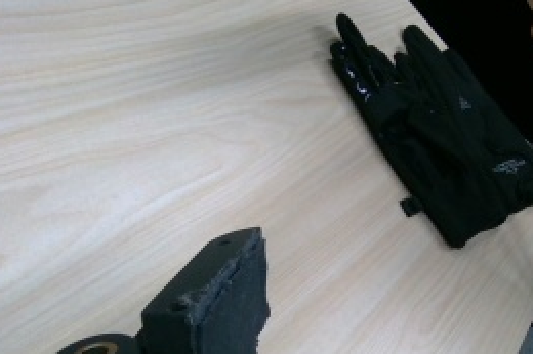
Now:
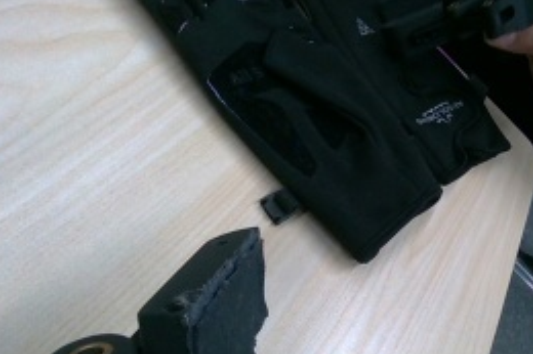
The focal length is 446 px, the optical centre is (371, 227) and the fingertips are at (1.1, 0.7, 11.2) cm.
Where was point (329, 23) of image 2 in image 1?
[442, 101]
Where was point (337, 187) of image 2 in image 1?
[445, 200]
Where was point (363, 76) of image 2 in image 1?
[462, 136]
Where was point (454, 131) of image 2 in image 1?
[517, 180]
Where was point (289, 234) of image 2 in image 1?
[415, 224]
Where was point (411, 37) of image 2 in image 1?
[493, 113]
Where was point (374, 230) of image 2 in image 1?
[463, 230]
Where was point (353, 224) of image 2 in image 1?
[452, 224]
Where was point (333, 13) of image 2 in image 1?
[445, 94]
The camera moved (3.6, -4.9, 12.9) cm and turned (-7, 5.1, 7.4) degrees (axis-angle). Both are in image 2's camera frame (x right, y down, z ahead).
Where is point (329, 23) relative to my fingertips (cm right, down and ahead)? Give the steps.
In image 1: (442, 101)
Lens distortion: small
Without the rotation = (442, 101) rotated by (7, -5.1, -7.4) degrees = (383, 35)
Parallax in x = 383 - 329 = 54 px
Pixels from centre = 383 - 371 = 12 px
Depth = (focal length × move right - pixels from centre × move ahead) / parallax = (446 × 3.6 - 12 × 12.9) / 54 = (1605.6 - 154.8) / 54 = 1450.8 / 54 = 26.9 cm
Right of the camera ≈ -2.6 cm
Down from the camera ≈ -12.5 cm
Offset = (right, down, depth) - fingertips = (-2.6, -12.5, 26.9) - (1.1, 0.7, 11.2) = (-3.7, -13.2, 15.7) cm
Between the fingers? no
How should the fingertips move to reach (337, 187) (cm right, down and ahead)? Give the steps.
In image 1: (445, 200)
Lens distortion: small
Without the rotation = (445, 200) rotated by (7, -5.1, -7.4) degrees = (398, 138)
Parallax in x = 398 - 337 = 61 px
Pixels from centre = 398 - 371 = 27 px
Depth = (focal length × move right - pixels from centre × move ahead) / parallax = (446 × 3.6 - 27 × 12.9) / 61 = (1605.6 - 348.3) / 61 = 1257.3 / 61 = 20.6 cm
Right of the camera = (x - centre x) × depth / focal length = (337 - 371) × 20.6 / 446 = -1.6 cm
Down from the camera = (y - centre y) × depth / focal length = (187 - 227) × 20.6 / 446 = -1.8 cm
Offset = (right, down, depth) - fingertips = (-1.6, -1.8, 20.6) - (1.1, 0.7, 11.2) = (-2.7, -2.5, 9.4) cm
Between the fingers? no
